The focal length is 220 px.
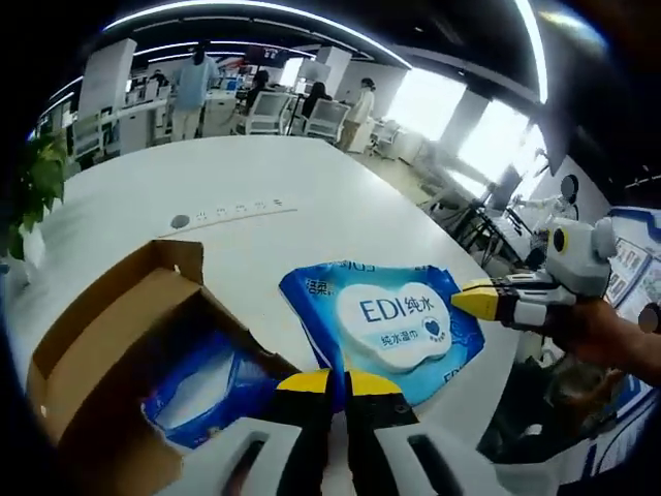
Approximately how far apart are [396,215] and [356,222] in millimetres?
162

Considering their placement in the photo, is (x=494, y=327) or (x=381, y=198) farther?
(x=381, y=198)

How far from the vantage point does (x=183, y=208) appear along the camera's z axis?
342mm

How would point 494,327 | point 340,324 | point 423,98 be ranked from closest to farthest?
1. point 340,324
2. point 494,327
3. point 423,98

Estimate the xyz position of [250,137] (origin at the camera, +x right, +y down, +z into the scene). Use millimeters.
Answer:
(-373, -542, 722)

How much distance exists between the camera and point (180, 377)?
0.434ft

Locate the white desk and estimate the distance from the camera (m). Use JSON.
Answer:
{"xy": [258, 187], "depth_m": 0.470}

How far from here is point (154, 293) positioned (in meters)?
0.164

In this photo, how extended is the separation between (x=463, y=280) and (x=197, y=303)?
54.4 centimetres

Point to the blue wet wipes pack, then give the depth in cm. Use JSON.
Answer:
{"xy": [387, 322], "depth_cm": 13.8}

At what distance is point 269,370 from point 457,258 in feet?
1.834

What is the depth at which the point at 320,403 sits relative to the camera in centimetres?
7.5

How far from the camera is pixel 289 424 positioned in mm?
62

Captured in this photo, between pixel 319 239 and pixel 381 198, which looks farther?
pixel 381 198

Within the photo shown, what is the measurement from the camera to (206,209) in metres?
0.362

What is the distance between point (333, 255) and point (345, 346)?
27.6 cm

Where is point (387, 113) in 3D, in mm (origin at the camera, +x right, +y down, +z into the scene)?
(1007, -3340, 3699)

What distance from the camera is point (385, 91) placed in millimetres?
3486

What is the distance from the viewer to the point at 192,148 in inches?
21.09

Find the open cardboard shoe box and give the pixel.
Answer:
[98,341]
